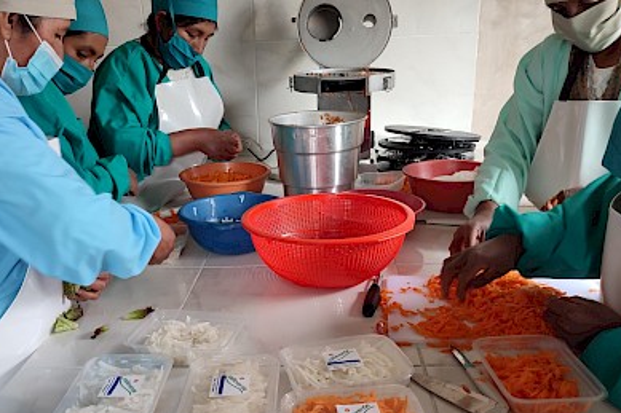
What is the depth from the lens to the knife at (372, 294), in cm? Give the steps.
Edges: (377, 275), (367, 318)
Real span across the line of sight ≈ 9.9 cm
Span in pixels = sqrt((377 - 367)^2 + (318 - 275)^2) = 44 px
Focal length ≈ 580 px
Distance from the camera = focal length * real span / span in pixels = 580 * 9.9 / 44 = 130.5 cm
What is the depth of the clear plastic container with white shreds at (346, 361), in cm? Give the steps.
Edges: (281, 365), (409, 358)
Real span across the line of sight ≈ 23.4 cm
Span in pixels = sqrt((409 - 281)^2 + (365 - 358)^2) = 128 px
Distance from the camera = focal length * real span / span in pixels = 580 * 23.4 / 128 = 106.0 cm
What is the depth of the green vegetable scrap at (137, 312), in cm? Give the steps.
Edges: (123, 318), (155, 310)
Real span across the line of sight ≈ 7.5 cm
Span in pixels = sqrt((155 - 123)^2 + (318 - 310)^2) = 33 px
Distance from the camera = focal length * real span / span in pixels = 580 * 7.5 / 33 = 131.8 cm
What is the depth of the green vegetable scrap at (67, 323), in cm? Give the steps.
Edges: (52, 329), (78, 324)
Real span across the line of sight ≈ 5.9 cm
Span in pixels = sqrt((78 - 52)^2 + (329 - 324)^2) = 26 px
Distance from the camera = focal length * real span / span in pixels = 580 * 5.9 / 26 = 131.6 cm
